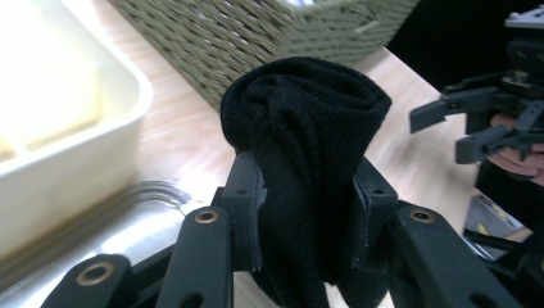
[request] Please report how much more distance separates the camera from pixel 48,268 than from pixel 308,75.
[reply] 0.059 metres
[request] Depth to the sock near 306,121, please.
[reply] 0.074 metres
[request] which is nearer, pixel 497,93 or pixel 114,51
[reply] pixel 114,51
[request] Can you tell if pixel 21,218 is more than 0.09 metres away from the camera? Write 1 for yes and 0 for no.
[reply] 1
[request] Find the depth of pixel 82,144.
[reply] 0.119 metres
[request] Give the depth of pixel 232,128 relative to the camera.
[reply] 0.092 metres
